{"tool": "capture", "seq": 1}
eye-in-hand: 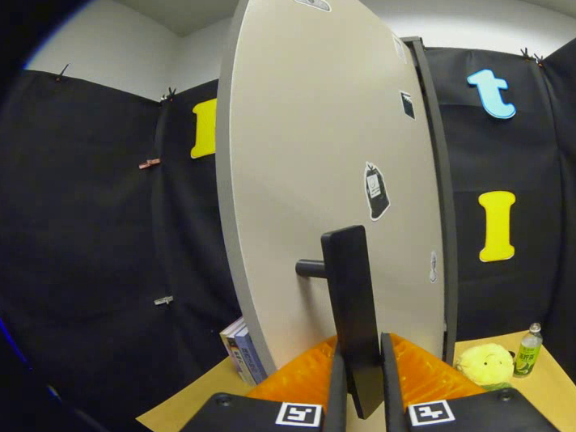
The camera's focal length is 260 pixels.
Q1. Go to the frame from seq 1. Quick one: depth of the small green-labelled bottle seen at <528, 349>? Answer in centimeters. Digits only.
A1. 39.5

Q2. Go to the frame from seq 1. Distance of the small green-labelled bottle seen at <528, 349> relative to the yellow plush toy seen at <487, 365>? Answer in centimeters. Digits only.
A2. 13.0

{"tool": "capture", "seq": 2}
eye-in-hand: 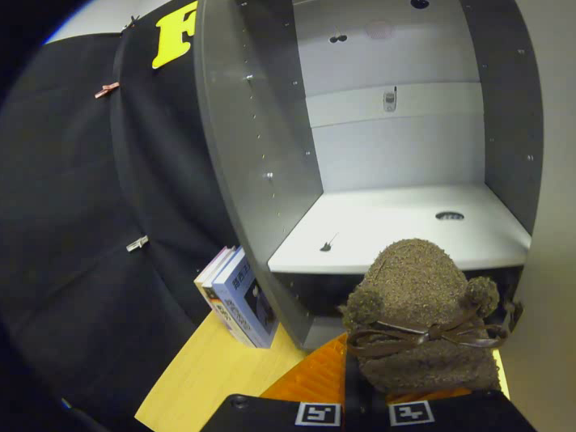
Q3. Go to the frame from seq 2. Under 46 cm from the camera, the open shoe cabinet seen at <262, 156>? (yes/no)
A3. yes

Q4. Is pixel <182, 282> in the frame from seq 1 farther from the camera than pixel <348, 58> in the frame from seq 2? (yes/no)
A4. yes

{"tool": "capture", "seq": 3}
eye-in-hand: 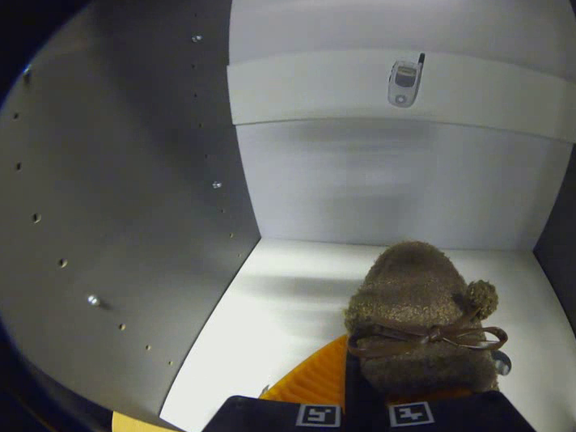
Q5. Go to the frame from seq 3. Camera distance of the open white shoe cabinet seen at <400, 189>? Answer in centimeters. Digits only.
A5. 23.3

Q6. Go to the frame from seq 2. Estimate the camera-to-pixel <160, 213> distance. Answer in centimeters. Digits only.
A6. 92.8

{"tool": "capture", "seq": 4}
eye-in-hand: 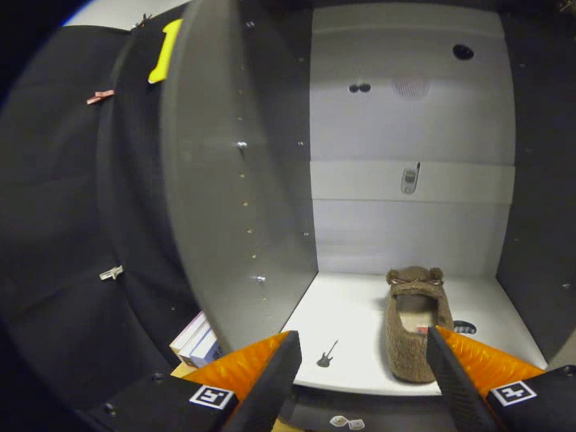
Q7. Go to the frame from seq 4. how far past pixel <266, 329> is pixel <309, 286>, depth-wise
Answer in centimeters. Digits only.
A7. 14.9

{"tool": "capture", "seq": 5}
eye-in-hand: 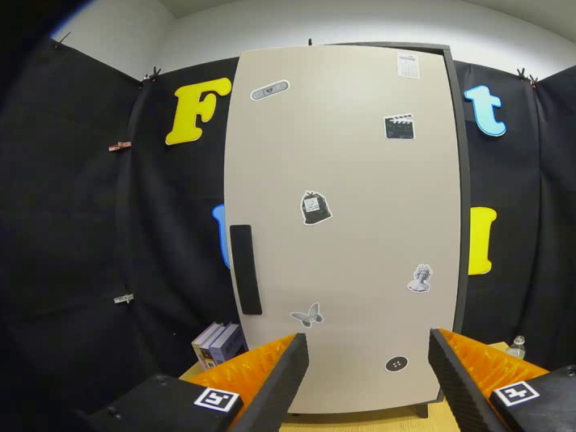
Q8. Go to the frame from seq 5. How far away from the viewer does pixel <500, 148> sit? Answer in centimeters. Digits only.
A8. 82.1

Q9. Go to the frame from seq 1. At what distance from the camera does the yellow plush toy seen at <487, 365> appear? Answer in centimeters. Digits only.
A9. 45.8

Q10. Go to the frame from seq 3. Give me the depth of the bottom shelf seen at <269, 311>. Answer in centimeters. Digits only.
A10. 23.0

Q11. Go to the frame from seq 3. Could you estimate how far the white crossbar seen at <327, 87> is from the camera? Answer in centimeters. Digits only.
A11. 20.3

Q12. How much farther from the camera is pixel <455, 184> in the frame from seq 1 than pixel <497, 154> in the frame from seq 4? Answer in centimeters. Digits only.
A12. 55.4

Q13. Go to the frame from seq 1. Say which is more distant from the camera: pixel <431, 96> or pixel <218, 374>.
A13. pixel <218, 374>

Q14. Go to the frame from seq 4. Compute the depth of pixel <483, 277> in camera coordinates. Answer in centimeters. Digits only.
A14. 36.6

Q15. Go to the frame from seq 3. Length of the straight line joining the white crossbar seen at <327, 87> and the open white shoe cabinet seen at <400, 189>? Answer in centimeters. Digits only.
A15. 12.8

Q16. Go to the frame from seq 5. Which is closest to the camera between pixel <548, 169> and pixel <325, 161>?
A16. pixel <325, 161>

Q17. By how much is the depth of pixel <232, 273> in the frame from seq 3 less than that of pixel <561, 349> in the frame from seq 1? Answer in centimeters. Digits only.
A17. 28.2

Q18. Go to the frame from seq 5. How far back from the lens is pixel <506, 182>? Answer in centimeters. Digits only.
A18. 82.3

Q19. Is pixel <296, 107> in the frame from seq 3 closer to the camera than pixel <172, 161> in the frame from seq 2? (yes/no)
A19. yes

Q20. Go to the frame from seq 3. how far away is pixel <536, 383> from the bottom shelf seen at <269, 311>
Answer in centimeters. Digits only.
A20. 24.3

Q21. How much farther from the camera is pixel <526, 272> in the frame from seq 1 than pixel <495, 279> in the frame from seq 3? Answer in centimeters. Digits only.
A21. 57.0

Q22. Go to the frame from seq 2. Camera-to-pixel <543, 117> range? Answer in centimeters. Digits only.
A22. 15.8

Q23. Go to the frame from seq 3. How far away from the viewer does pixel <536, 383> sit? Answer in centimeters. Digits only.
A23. 9.0

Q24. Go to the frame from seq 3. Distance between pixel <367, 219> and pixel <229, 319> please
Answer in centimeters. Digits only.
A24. 18.0

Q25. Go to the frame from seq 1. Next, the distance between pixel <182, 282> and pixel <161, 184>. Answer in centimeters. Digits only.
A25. 51.9

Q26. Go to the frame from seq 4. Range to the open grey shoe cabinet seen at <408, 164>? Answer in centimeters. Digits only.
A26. 38.0

